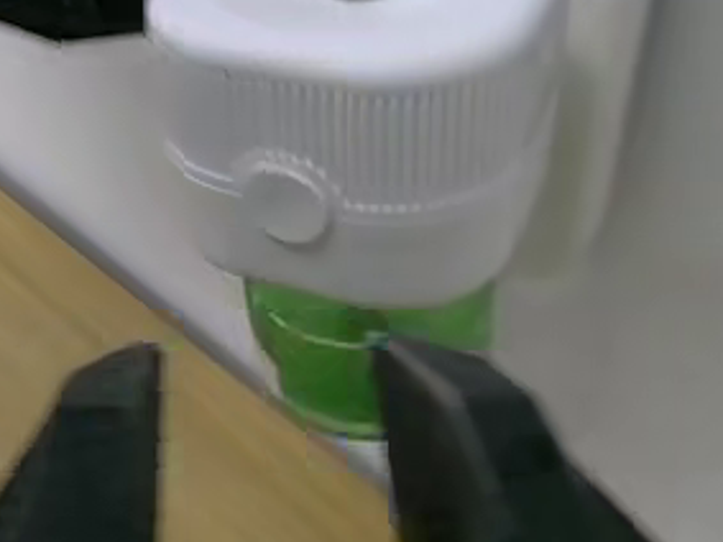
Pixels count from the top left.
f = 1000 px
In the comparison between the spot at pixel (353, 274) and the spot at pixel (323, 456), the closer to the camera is the spot at pixel (353, 274).
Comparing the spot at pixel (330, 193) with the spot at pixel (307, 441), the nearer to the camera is the spot at pixel (330, 193).
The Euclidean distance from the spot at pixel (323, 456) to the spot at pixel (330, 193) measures 0.278 m.
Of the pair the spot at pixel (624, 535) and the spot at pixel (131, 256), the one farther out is the spot at pixel (131, 256).
